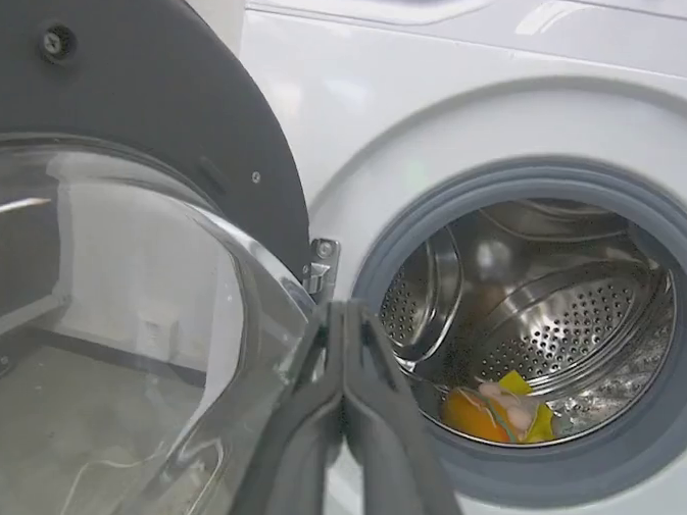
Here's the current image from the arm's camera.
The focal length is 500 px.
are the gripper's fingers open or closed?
they look closed
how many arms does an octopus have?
eight
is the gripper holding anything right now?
no, it doesn't look like the gripper is holding anything.
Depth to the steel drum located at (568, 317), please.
About 773 mm
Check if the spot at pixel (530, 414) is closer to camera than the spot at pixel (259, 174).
No
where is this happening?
it's right in front of a white front-loading washing machine with its door open.
